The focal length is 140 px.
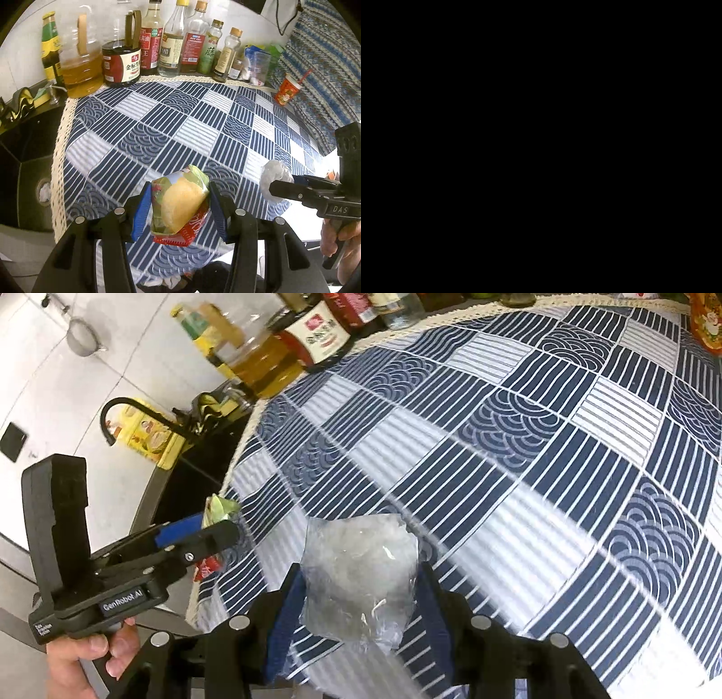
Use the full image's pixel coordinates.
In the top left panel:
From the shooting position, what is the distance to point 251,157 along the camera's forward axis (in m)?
0.269

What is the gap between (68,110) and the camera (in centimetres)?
24.0

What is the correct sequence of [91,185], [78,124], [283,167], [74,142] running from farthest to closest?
[78,124] > [74,142] > [91,185] > [283,167]

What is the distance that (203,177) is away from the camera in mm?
112

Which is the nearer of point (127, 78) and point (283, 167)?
point (283, 167)

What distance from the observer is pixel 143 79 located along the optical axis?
0.344 metres

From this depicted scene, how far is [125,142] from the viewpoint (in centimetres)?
23.3

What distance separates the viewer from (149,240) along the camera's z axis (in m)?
0.158

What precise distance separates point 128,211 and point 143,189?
28mm

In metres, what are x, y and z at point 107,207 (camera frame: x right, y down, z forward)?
(-0.107, 0.082, 0.169)

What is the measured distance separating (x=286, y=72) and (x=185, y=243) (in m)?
0.643

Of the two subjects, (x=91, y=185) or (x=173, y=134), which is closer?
(x=91, y=185)

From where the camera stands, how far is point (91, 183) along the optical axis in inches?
7.07

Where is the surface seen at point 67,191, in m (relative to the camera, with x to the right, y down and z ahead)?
(-0.182, 0.065, 0.159)

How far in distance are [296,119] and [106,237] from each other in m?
0.684

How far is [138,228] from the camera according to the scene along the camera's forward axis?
2.78 inches

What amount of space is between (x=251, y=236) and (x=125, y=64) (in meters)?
0.357

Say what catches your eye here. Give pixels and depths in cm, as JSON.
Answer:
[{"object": "back edge stand condiment bottles", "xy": [172, 42], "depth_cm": 27.4}, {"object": "crumpled snack wrapper", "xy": [181, 203], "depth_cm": 10.2}, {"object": "tablecloth", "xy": [203, 126], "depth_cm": 28.7}, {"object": "red paper cup", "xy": [286, 89], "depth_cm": 39.6}]
